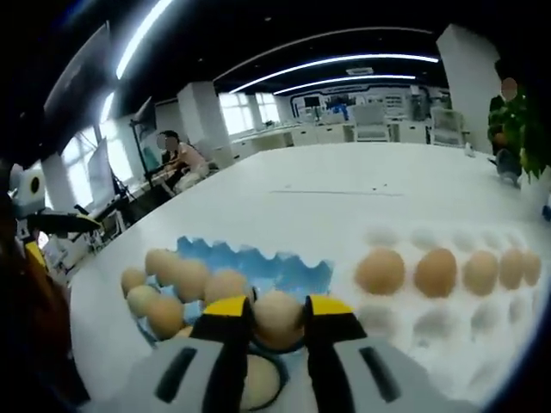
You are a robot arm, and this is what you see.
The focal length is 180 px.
1. dist point (x=194, y=88) to point (x=195, y=83), in cm?
15.4
2. dist the brown egg at (x=277, y=317) to the blue egg tray at (x=258, y=262), in cm?
10.3
3. dist point (x=263, y=139) to point (x=229, y=93), in cm?
322.6
4. dist point (x=369, y=177) to point (x=150, y=324), in cm?
46.6
5. depth of the brown egg at (x=277, y=317)
[cm]
8.8
6. Determine whether point (x=369, y=177) or the blue egg tray at (x=258, y=262) is closer to the camera.
blue egg tray at (x=258, y=262)
7. quick q: point (x=194, y=88) under 200 centimetres from the cam? True or false?
false
